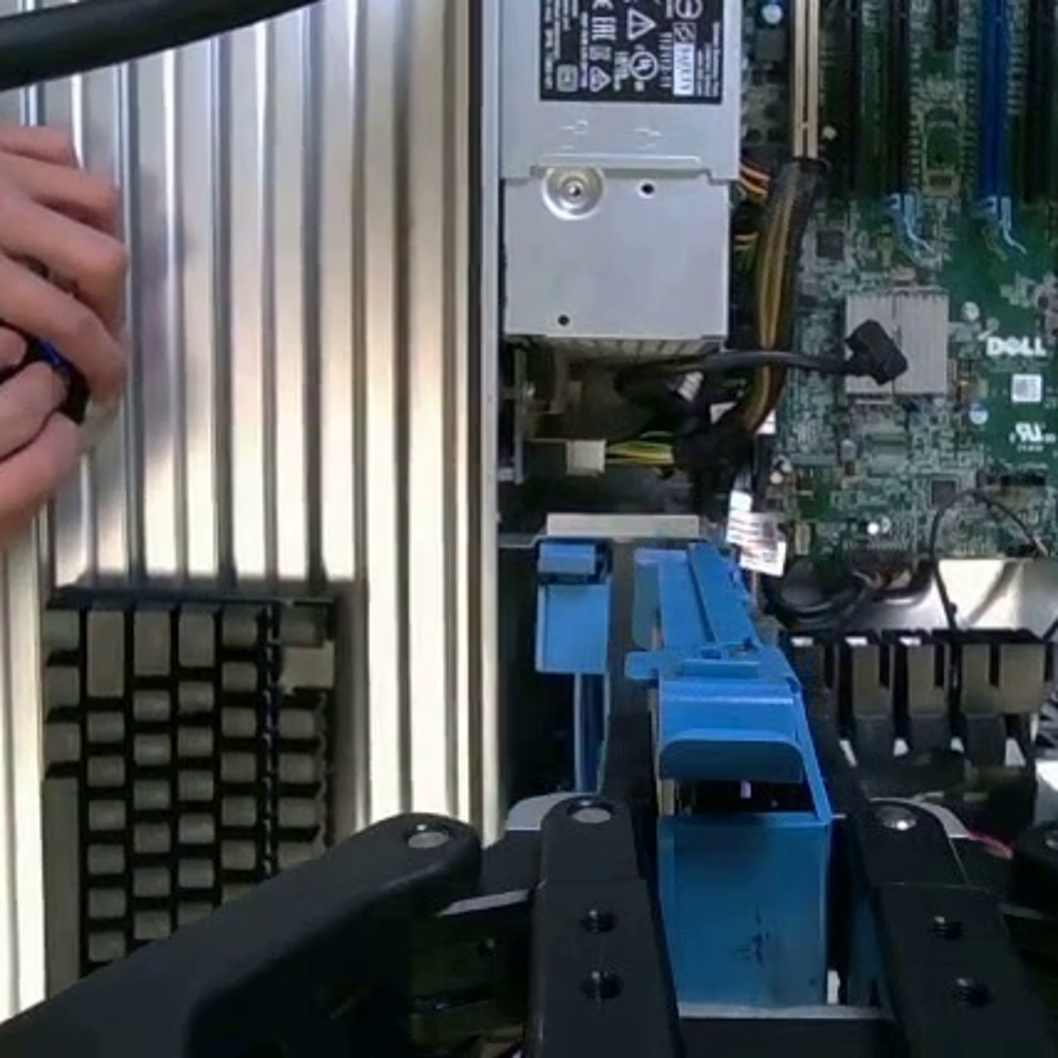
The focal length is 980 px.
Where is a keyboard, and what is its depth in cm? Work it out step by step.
Position in the image: (192, 761)
Edges: (43, 786), (328, 786)
Span in pixels = 328 - 43 = 285 px
True span ≈ 12.0 cm
Distance from the camera = focal length · true span / span in pixels = 980 · 12.0 / 285 = 41.3 cm
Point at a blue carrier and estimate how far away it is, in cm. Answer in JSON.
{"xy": [734, 724], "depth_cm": 12.0}
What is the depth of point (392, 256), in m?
0.435
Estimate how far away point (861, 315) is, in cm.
41.4
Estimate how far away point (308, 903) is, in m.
0.092
